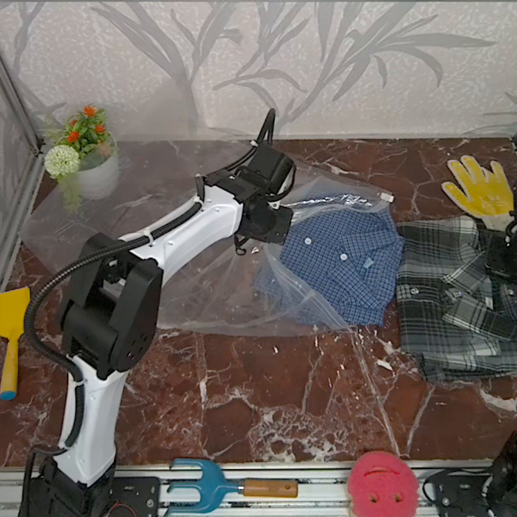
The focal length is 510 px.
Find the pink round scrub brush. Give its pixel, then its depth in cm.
(383, 488), 73.3 cm
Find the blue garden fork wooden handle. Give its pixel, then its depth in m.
(216, 489), 0.745 m
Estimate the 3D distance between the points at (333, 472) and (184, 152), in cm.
72.6
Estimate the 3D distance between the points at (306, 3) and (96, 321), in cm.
73.3
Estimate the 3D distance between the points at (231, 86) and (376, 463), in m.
0.786
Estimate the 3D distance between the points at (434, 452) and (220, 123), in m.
0.802
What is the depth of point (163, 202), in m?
1.116
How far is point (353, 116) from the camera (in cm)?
123.3
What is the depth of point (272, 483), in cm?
75.6
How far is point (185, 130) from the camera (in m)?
1.243
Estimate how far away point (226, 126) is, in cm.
123.4
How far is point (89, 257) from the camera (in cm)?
50.5
